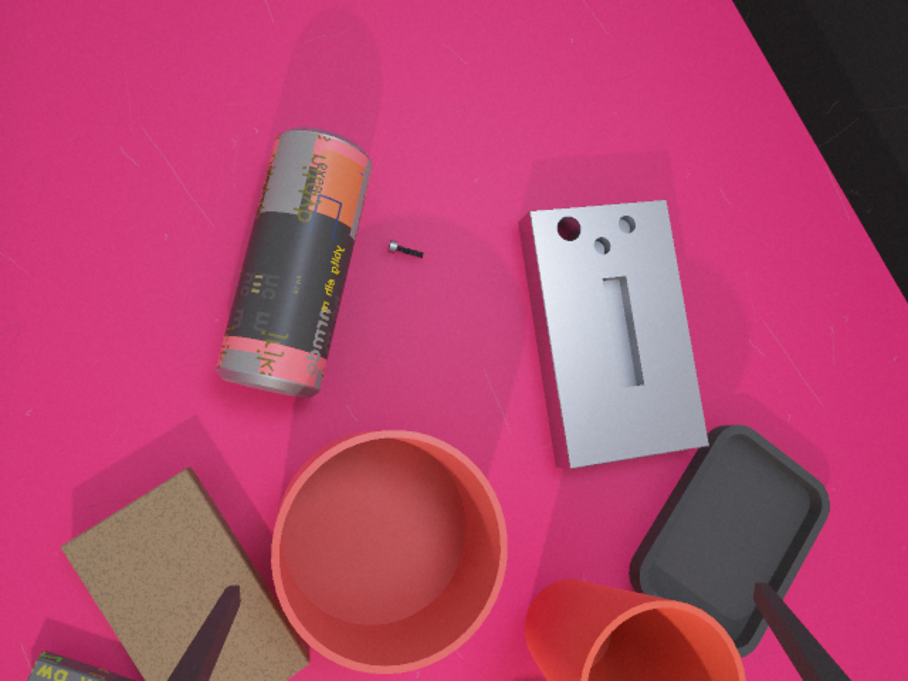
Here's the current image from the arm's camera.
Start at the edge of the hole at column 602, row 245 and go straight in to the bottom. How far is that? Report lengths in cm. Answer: 0.9
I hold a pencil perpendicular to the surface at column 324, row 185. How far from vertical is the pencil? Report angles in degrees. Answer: 11
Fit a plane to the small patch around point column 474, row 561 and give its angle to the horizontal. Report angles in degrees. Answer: 90
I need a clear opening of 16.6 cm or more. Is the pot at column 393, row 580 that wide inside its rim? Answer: No
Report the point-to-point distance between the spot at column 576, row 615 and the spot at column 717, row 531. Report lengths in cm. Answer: 14.0
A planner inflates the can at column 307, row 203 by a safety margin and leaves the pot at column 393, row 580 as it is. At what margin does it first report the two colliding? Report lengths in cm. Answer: 2.6
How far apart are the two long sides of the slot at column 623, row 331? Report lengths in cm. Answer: 1.5
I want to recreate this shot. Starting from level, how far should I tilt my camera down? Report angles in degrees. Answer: 76
